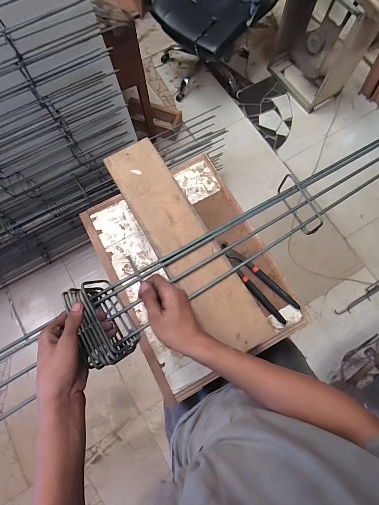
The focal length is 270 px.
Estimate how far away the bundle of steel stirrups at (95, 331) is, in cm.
42.6
